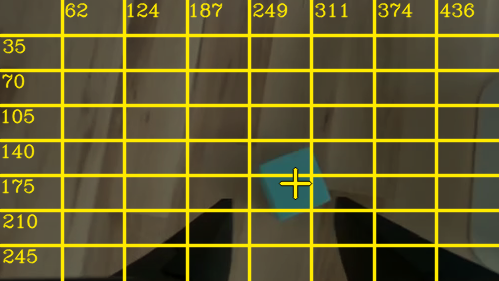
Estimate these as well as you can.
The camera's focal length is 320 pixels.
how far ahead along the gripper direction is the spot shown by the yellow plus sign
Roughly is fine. ~5 cm
